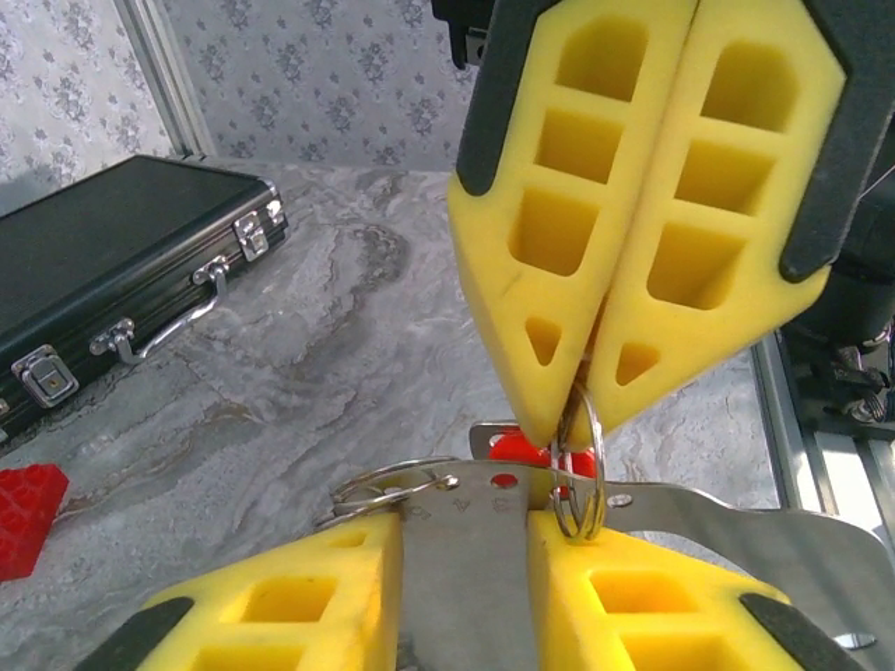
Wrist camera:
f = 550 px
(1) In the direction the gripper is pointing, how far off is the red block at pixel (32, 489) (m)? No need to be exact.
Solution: 0.18 m
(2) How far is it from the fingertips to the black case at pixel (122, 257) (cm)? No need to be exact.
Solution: 42 cm
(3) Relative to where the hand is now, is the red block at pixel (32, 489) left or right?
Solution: left
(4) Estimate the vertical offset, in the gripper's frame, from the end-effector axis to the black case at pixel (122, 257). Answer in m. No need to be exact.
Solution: down: 0.05 m
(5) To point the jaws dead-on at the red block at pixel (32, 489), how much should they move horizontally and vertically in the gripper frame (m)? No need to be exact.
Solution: left: 0.25 m / down: 0.15 m
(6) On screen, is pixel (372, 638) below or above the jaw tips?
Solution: below
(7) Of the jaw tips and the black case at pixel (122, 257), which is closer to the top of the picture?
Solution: the black case at pixel (122, 257)
